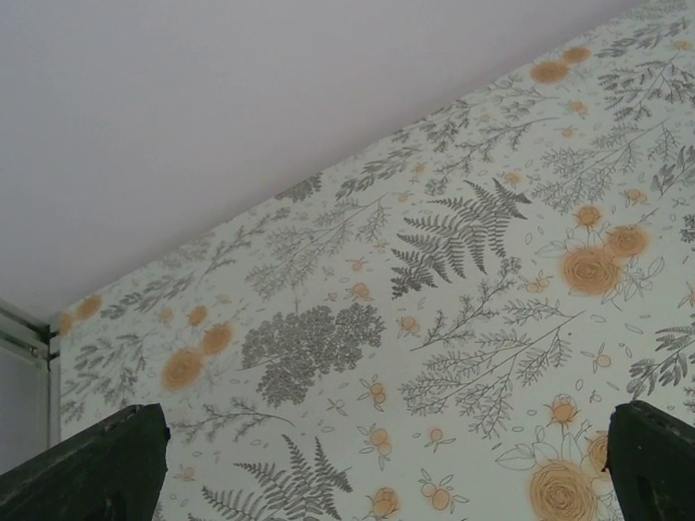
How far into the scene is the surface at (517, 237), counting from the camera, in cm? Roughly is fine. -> 41 centimetres
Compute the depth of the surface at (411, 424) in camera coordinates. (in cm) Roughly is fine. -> 34 centimetres
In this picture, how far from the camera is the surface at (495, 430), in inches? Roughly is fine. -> 13 inches
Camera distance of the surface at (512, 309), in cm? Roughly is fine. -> 37 centimetres
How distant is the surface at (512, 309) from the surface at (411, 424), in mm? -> 121 millimetres
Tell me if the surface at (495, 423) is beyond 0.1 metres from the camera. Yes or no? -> Yes
